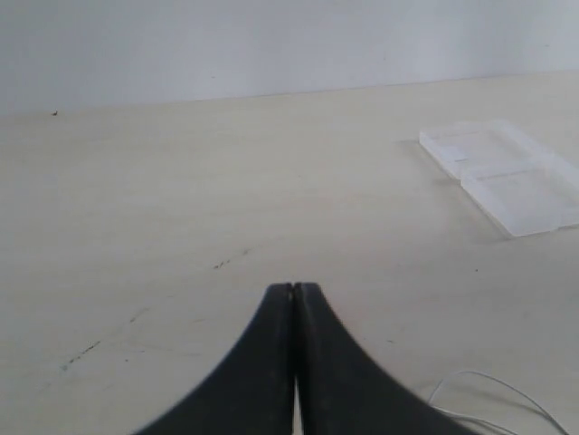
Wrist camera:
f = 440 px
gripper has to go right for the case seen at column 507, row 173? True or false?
True

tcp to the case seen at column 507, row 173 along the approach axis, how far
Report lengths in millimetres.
Roughly 350 millimetres.

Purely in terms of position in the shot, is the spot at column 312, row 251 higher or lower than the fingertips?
Higher.

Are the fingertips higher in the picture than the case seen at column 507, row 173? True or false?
False.

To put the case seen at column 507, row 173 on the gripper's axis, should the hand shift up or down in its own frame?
Down.

